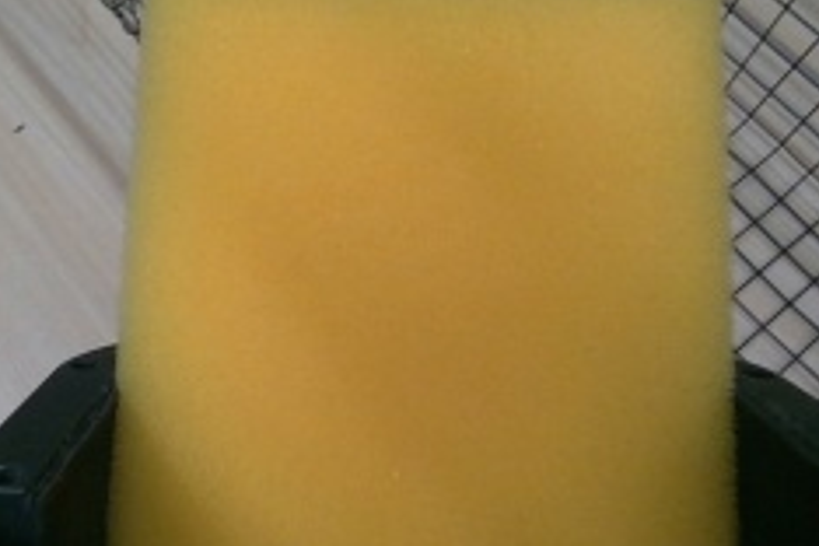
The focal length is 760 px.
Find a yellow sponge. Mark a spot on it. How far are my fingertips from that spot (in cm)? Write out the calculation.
Where the fingertips would meet: pixel (391, 376), depth ≈ 11.2 cm
Yellow sponge: pixel (421, 348), depth ≈ 7.8 cm
Forward = object depth − fingertip depth = 7.8 − 11.2 = -3.4 cm
Right of the fingertips ≈ 0.0 cm
Down from the fingertips ≈ -0.5 cm
Total distance = √(forward² + right² + down²) = √((-3.4)² + 0.0² + (-0.5)²) = 3.4 cm
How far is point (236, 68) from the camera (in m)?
0.08
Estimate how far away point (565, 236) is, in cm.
7.9
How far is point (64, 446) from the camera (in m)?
0.07
